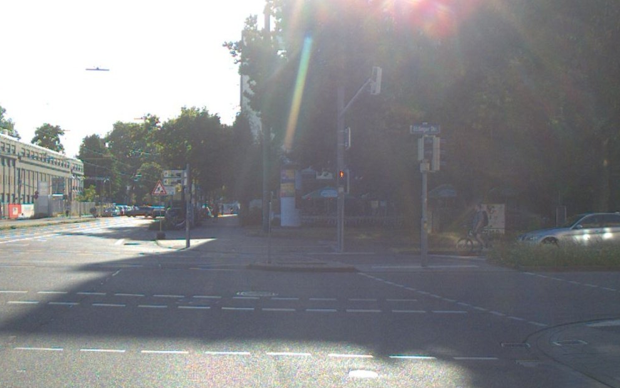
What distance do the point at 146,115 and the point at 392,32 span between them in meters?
34.8

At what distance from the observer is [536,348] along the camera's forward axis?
1230cm

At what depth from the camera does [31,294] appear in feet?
58.1

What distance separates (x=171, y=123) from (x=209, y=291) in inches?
2327

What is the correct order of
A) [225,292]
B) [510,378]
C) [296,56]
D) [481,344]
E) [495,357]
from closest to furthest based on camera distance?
1. [510,378]
2. [495,357]
3. [481,344]
4. [225,292]
5. [296,56]

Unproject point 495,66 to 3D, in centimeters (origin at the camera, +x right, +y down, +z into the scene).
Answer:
(774, -506, 4273)

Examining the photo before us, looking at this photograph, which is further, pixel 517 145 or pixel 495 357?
pixel 517 145

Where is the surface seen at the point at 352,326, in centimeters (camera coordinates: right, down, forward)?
(59, 176, 1416)

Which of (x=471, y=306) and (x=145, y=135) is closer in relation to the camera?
(x=471, y=306)

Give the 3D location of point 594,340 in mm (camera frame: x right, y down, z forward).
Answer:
(3533, 1729, 12721)

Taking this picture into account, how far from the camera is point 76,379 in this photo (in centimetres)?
924

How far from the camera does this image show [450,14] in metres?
43.3

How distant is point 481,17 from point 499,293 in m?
27.8

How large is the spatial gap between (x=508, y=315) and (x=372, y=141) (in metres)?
29.0

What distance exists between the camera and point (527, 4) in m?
44.3

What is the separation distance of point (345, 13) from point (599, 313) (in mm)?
31045

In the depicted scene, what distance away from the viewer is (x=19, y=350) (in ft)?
36.0

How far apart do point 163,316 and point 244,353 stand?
12.7ft

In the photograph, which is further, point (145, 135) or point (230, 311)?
point (145, 135)

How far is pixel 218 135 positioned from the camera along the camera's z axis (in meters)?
76.1

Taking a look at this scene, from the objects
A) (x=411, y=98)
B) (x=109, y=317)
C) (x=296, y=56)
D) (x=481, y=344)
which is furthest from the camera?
(x=296, y=56)

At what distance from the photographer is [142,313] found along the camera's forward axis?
15.1 metres

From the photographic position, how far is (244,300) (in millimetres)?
17613
